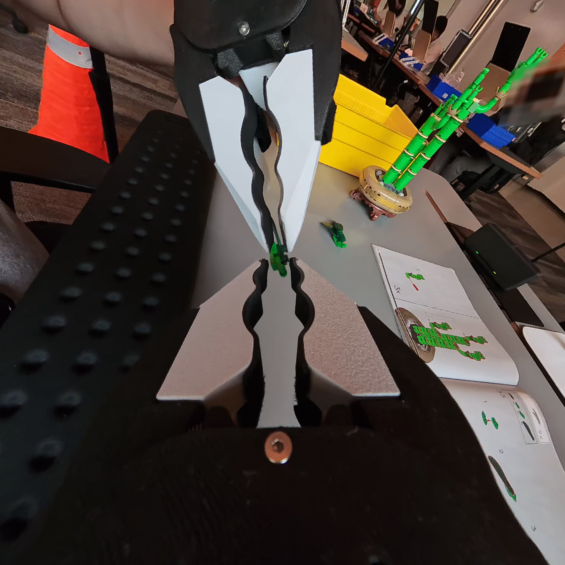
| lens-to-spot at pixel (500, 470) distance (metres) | 0.228 |
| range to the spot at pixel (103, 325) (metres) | 0.153 |
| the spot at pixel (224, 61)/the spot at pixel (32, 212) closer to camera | spot at pixel (224, 61) |
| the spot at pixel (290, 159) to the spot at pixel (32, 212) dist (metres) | 1.254 |
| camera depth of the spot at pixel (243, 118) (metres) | 0.132 |
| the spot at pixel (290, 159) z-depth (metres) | 0.131 |
